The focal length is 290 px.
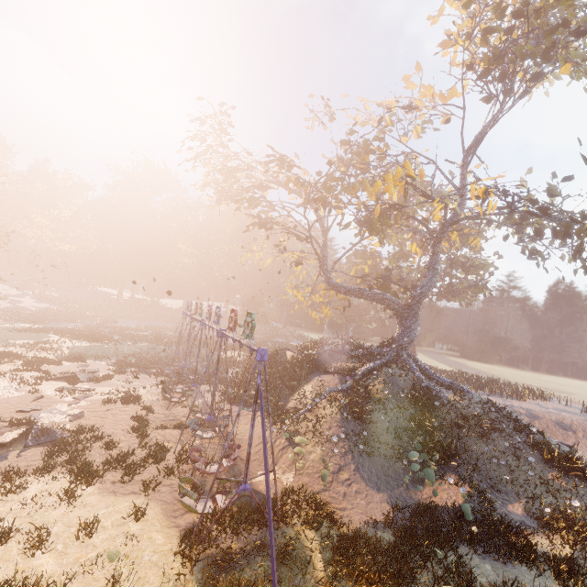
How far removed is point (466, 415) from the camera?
632 inches

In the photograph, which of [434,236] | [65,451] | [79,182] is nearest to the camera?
[65,451]

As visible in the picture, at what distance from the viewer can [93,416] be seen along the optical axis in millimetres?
17219

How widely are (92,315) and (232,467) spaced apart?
55.3 meters

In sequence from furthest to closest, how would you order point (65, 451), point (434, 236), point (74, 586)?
point (434, 236), point (65, 451), point (74, 586)

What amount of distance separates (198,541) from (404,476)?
9491mm

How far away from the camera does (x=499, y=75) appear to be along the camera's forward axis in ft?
65.4

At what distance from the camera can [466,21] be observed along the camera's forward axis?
19.7 meters

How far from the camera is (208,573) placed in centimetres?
831

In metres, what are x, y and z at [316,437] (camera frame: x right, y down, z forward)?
(1.29, 7.98, 16.22)

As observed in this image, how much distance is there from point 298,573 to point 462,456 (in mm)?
10646

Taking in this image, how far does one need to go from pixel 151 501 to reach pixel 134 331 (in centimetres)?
4236

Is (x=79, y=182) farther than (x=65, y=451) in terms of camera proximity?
Yes

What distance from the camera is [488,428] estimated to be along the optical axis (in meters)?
15.6

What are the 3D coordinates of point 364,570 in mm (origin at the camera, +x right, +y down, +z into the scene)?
(2216, 8620, 9148)

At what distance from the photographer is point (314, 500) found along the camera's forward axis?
11.8 meters

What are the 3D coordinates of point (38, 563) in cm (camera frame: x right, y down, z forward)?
(-689, 729, 792)

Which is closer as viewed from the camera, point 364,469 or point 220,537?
point 220,537

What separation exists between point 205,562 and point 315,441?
8.41 meters

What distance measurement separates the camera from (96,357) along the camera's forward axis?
3100 cm

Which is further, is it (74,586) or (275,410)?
(275,410)

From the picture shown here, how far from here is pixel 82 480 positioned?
11258 mm

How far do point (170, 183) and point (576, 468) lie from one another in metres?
89.2
